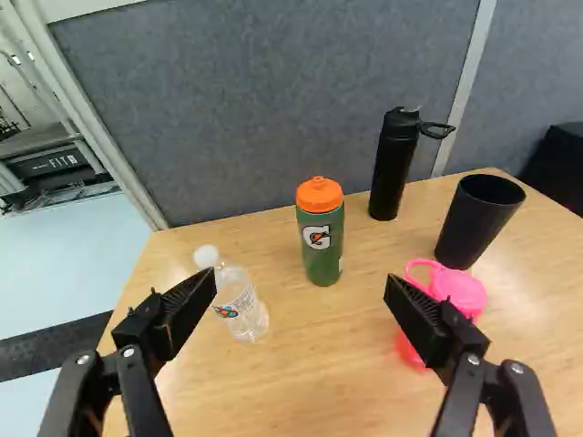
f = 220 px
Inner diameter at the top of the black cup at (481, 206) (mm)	85 mm
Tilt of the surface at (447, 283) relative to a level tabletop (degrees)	4 degrees
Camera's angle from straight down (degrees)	52 degrees
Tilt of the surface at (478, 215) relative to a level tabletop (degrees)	83 degrees
